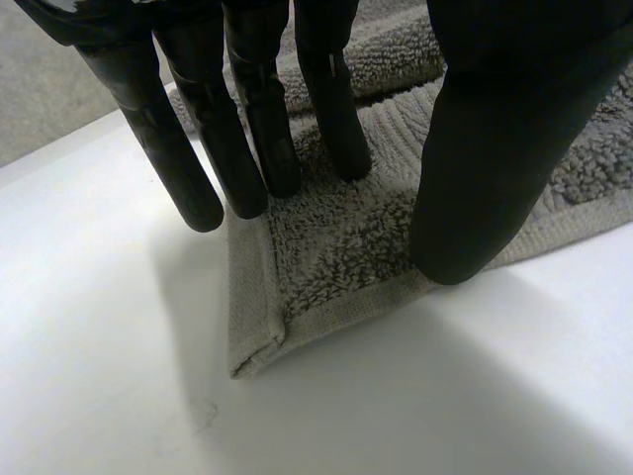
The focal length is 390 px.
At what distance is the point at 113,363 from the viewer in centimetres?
28.3

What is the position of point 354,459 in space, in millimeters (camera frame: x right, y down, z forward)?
(19, 114, 201)

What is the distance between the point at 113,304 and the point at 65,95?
1.233 ft

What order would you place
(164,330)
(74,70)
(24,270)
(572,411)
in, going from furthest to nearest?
(74,70)
(24,270)
(164,330)
(572,411)

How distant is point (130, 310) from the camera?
312 mm

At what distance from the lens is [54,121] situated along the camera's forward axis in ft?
1.768

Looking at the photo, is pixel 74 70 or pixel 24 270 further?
pixel 74 70

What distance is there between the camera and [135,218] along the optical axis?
15.30 inches

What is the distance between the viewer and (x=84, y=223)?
406 millimetres

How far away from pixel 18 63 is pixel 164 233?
354 millimetres

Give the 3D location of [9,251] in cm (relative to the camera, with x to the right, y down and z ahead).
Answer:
(-32.7, 1.2, 40.8)

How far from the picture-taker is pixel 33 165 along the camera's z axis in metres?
0.515

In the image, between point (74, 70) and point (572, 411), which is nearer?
point (572, 411)

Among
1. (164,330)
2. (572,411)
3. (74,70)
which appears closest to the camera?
(572,411)

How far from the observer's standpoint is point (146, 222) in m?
0.380

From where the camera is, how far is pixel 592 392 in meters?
0.192

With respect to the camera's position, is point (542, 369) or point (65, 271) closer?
point (542, 369)

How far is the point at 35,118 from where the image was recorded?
52.7 centimetres

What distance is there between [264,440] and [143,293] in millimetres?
167

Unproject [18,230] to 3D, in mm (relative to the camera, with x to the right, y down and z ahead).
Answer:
(-334, -12, 429)

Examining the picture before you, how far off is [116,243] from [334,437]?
0.915 ft

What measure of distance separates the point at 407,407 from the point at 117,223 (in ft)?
1.079

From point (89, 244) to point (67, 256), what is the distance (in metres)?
0.023
